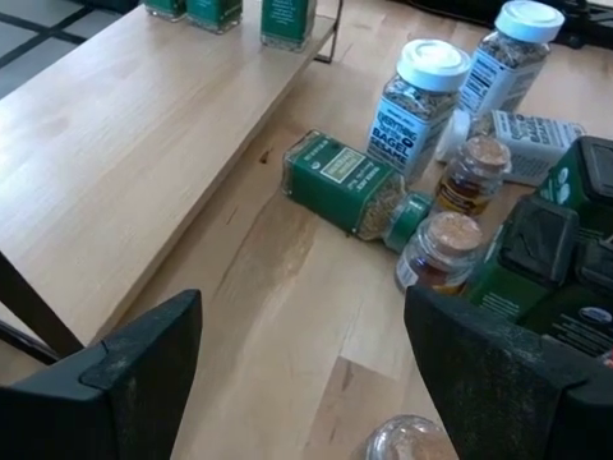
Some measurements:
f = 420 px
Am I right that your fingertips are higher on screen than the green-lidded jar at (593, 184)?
No
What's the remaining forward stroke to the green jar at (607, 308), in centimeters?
8.3cm
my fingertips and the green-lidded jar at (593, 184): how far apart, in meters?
0.230m
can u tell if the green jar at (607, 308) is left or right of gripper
Right
